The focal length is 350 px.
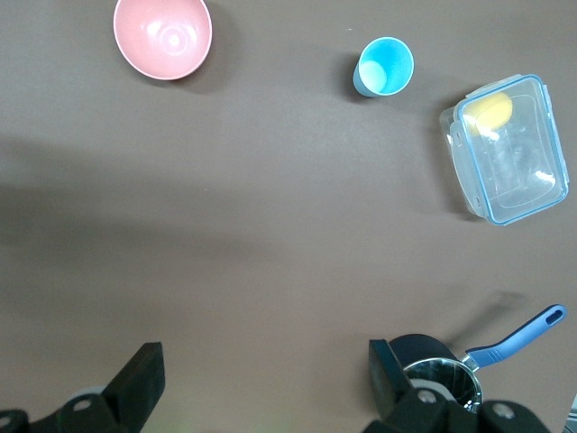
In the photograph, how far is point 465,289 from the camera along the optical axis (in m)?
0.631

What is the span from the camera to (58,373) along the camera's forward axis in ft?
2.053

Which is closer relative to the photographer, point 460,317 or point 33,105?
point 33,105

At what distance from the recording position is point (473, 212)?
59.8cm

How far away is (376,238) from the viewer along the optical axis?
605 mm

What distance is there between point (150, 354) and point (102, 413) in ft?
0.121

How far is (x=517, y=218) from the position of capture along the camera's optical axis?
0.546 metres

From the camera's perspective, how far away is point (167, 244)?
0.589 metres

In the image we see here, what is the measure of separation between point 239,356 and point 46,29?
0.613 meters

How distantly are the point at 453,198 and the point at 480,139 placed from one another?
110 mm

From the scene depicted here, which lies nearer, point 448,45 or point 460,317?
point 448,45

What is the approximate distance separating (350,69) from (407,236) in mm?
295

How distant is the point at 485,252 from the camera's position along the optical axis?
618 millimetres

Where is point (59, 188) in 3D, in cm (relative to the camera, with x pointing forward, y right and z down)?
(56.3, -37.6, -4.9)

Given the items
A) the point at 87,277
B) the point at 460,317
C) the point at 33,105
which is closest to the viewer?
the point at 33,105

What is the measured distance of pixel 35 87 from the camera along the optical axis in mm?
532

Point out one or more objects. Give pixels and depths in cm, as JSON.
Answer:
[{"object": "black pot", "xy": [437, 369], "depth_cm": 57.6}]

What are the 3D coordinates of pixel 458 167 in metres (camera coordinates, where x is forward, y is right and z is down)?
(0.562, 0.272, -0.082)
